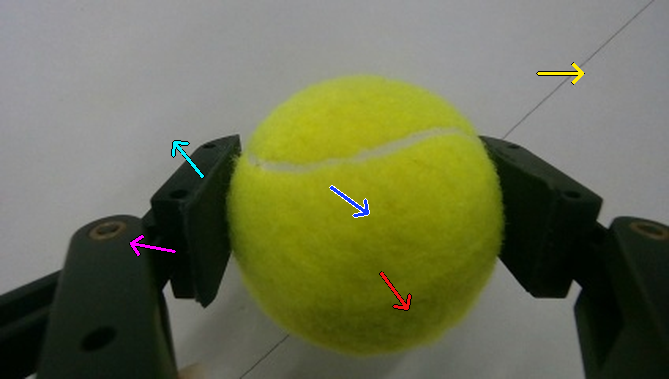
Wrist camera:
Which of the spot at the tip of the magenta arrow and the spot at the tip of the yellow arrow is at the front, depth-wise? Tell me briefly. I'd say the spot at the tip of the magenta arrow.
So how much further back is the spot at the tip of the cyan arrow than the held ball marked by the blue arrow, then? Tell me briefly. By about 0.068 m.
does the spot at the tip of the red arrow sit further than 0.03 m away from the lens Yes.
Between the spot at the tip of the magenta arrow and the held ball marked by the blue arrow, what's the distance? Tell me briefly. Just about 0.048 m.
